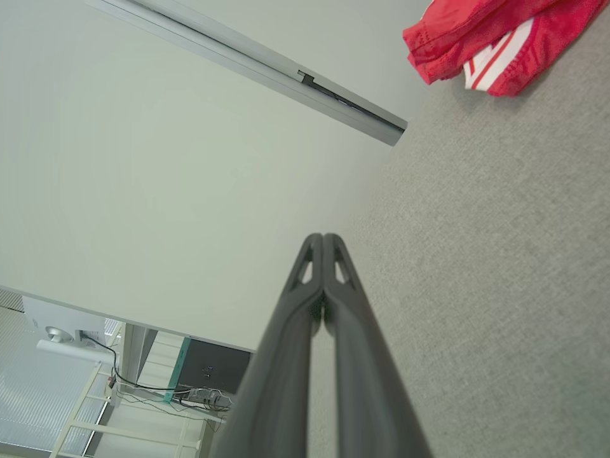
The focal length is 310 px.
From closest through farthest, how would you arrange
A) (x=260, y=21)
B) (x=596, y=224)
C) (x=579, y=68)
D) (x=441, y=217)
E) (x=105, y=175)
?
(x=596, y=224), (x=579, y=68), (x=441, y=217), (x=260, y=21), (x=105, y=175)

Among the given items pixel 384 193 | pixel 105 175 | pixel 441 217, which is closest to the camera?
pixel 441 217

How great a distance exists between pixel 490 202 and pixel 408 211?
3.98 inches

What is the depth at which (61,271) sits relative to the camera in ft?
3.35

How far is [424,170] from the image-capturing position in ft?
0.99

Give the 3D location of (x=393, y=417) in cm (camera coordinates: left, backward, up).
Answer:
(-1.5, -5.1, -3.2)

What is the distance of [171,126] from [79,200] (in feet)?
1.19

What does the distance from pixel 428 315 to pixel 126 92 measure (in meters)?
0.73

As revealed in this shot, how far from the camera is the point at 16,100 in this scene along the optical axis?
2.262ft

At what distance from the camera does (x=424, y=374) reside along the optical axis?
0.21 m

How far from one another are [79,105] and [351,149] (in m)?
0.60

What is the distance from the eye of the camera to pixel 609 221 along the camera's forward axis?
134mm

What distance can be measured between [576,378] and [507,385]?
0.04 metres

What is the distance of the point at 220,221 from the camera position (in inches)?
34.27

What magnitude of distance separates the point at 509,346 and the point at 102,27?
0.80 meters

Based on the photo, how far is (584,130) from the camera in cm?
15.8

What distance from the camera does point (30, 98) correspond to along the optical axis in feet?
2.25

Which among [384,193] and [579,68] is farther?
[384,193]

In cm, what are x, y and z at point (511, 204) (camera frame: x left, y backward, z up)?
(-13.1, -18.8, 1.6)

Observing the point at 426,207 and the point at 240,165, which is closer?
the point at 426,207

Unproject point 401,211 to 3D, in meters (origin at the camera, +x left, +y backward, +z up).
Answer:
(-0.100, -0.317, 0.019)

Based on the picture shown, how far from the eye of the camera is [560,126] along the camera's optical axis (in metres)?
0.17

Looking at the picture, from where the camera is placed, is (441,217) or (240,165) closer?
(441,217)
